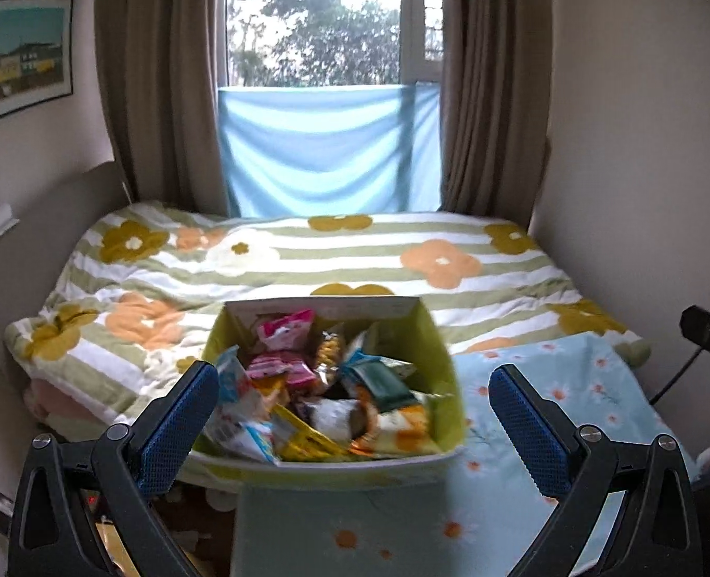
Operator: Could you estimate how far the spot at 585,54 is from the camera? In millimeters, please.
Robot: 761 mm
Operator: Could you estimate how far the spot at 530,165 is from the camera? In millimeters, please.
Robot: 1292 mm
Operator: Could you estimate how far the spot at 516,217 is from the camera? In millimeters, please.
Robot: 1458 mm
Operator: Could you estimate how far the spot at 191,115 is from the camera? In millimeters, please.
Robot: 1145 mm
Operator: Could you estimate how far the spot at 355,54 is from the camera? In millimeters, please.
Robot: 1215 mm
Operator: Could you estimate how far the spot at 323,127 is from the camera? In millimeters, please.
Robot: 1390 mm
